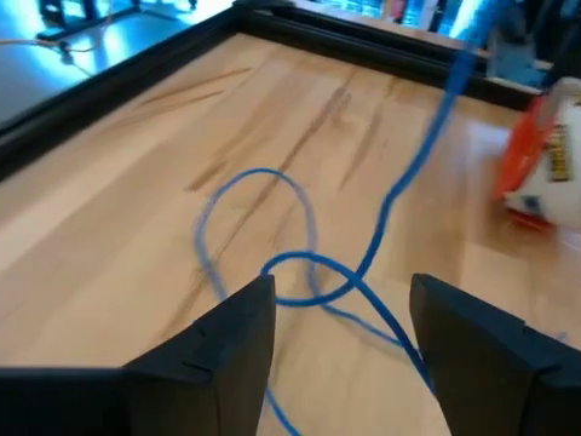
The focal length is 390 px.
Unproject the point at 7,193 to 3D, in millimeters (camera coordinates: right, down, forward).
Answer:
(-167, -15, 233)

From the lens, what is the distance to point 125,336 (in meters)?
0.178

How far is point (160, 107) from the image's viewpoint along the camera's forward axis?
322mm

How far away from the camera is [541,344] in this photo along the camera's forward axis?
62 millimetres

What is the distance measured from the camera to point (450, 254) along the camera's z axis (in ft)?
0.785

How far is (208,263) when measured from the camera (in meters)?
0.214

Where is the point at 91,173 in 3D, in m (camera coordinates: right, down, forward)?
(-0.129, -0.029, 0.255)

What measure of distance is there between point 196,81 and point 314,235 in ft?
0.688

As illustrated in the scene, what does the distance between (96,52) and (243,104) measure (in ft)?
7.543

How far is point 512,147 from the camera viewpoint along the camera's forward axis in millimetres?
280

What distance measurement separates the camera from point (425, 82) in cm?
41.5

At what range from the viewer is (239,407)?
0.225 ft

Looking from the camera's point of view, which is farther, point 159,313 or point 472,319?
point 159,313

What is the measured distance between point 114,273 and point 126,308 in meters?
0.023

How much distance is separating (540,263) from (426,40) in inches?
13.79

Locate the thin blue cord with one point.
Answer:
(297, 256)

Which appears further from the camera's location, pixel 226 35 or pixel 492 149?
pixel 226 35

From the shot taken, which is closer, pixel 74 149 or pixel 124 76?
pixel 74 149
